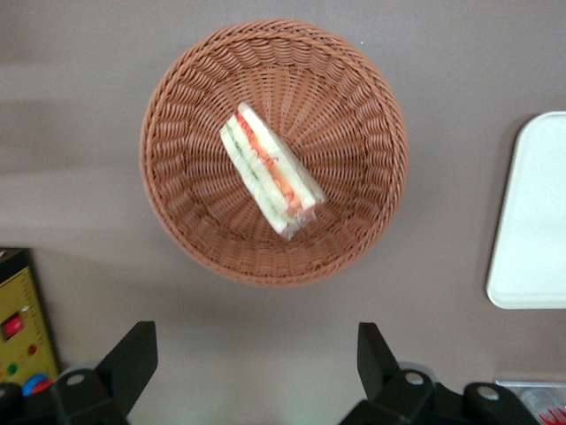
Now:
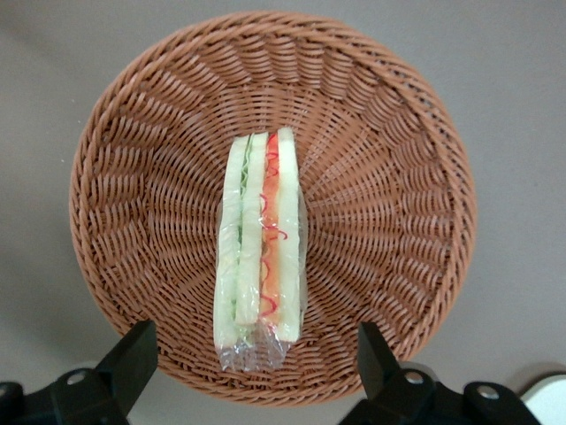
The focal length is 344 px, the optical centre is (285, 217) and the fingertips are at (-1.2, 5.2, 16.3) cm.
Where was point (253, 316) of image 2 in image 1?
[286, 206]
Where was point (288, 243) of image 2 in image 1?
[280, 161]
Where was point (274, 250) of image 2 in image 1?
[275, 169]
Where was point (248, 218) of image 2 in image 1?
[252, 164]
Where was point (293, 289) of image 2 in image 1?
[296, 180]
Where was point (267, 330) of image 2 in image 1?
[296, 208]
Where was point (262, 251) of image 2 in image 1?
[271, 175]
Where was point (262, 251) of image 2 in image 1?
[270, 174]
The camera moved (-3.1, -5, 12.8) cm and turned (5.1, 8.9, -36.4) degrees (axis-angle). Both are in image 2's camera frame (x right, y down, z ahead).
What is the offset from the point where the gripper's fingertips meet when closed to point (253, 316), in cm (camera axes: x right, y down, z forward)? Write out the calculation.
Match in image 1: (286, 206)
Lens distortion: small
Corrected for the turn = (286, 206) rotated by (-5.1, -8.9, 36.4) degrees = (233, 221)
Parallax in y = 221 − 316 = -95 px
Pixels from centre = 221 − 217 = 4 px
Depth = (focal length × move down − pixels from centre × move ahead) / parallax = (344 × (-5) − 4 × 12.8) / (-95) = (-1720 − 51.2) / (-95) = -1771.2 / (-95) = 18.6 cm
Right of the camera = (x − centre x) × depth / focal length = (253 − 285) × 18.6 / 344 = -1.7 cm
Down from the camera = (y − centre y) × depth / focal length = (316 − 217) × 18.6 / 344 = 5.4 cm
From the fingertips = (right, down, depth) − fingertips = (-1.7, 5.4, 18.6) − (-1.2, 5.2, 16.3) = (-0.5, 0.2, 2.3) cm
Would the fingertips close on that exact spot? no
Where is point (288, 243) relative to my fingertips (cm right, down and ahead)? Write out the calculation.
Match in image 1: (280, 161)
Lens distortion: small
Corrected for the turn = (280, 161) rotated by (-5.1, -8.9, 36.4) degrees = (255, 181)
Parallax in y = 181 − 243 = -62 px
Pixels from centre = 181 − 217 = -36 px
Depth = (focal length × move down − pixels from centre × move ahead) / parallax = (344 × (-5) − (-36) × 12.8) / (-62) = (-1720 − (-460.8)) / (-62) = -1259.2 / (-62) = 20.3 cm
Right of the camera = (x − centre x) × depth / focal length = (288 − 285) × 20.3 / 344 = 0.2 cm
Down from the camera = (y − centre y) × depth / focal length = (243 − 217) × 20.3 / 344 = 1.5 cm
From the fingertips = (right, down, depth) − fingertips = (0.2, 1.5, 20.3) − (-1.2, 5.2, 16.3) = (1.4, -3.7, 4.0) cm
Would the fingertips close on that exact spot? no
